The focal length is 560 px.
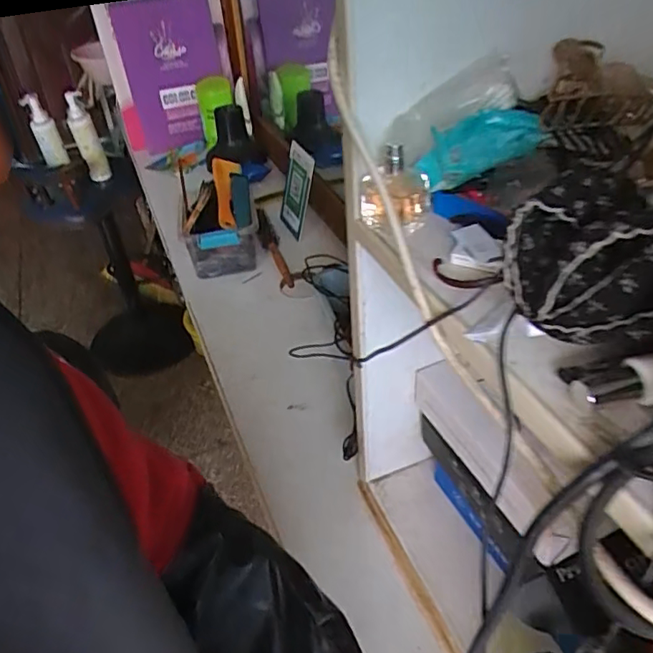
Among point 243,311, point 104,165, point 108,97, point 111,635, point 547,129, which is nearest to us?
point 111,635

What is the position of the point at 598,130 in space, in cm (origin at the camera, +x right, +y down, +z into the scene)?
(20.1, -14.5, 41.8)

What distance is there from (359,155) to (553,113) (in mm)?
142

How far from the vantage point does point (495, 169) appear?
433 millimetres

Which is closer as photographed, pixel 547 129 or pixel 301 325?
pixel 547 129

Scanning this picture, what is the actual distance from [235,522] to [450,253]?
230 millimetres

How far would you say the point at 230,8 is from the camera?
1.741 m

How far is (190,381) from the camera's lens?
182.0 centimetres

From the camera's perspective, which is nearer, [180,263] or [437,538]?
[437,538]

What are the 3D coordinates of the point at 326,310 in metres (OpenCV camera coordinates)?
(0.001, -0.023, 0.807)

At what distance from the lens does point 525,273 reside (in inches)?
11.65

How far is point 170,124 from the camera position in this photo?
160.1 centimetres

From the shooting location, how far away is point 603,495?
25.0cm

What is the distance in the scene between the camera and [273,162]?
4.855 ft

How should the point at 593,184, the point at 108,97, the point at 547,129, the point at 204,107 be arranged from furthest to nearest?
the point at 108,97, the point at 204,107, the point at 547,129, the point at 593,184

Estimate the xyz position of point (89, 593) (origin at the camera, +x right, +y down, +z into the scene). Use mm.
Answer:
(-77, 86, 182)

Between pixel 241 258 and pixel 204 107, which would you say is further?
pixel 204 107

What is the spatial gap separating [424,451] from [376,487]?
7.1cm

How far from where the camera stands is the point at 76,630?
0.175 m

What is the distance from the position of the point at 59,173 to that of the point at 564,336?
167.3cm

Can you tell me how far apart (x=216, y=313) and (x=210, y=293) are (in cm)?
6.0

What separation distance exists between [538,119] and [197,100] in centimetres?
136.0

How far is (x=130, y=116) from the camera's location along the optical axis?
1.660m
